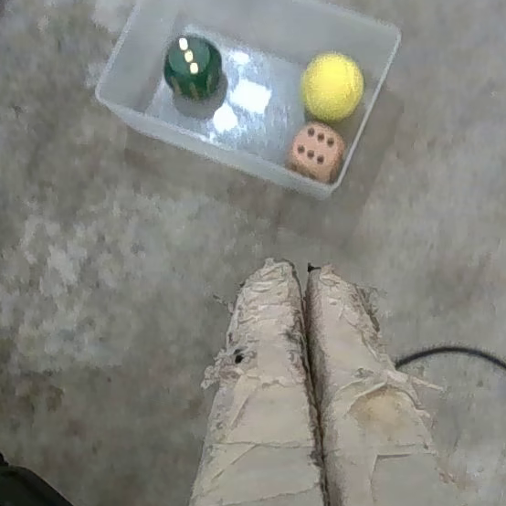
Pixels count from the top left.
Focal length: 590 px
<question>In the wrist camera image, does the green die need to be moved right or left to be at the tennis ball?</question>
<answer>Right.</answer>
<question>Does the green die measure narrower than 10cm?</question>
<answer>Yes.</answer>
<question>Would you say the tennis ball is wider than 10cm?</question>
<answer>No.</answer>
